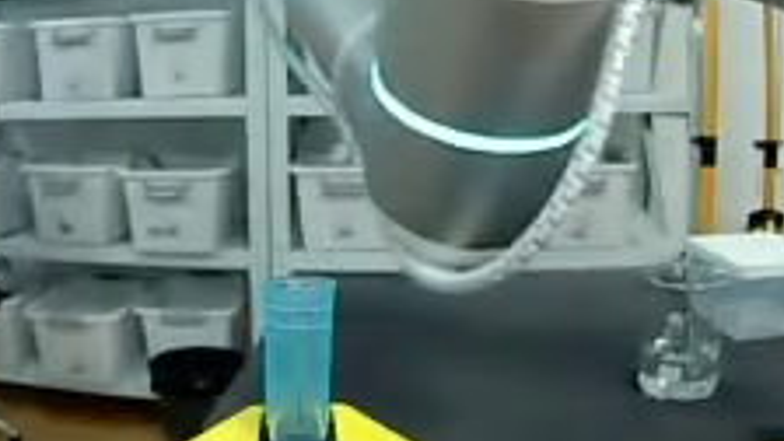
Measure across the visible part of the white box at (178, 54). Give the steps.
True size ≈ 29.0 cm
Opposite edges: (138, 54), (239, 54)
Size in the image = 239 − 138 = 101 px
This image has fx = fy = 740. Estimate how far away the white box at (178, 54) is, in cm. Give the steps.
Depth = focal length × true size ÷ size in the image = 740 × 29.0 ÷ 101 = 212.5 cm
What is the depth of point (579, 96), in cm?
28.9
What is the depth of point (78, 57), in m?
2.06
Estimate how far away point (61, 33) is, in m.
2.05
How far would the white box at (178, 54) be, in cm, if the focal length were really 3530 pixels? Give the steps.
Depth = focal length × true size ÷ size in the image = 3530 × 29.0 ÷ 101 = 1013.6 cm
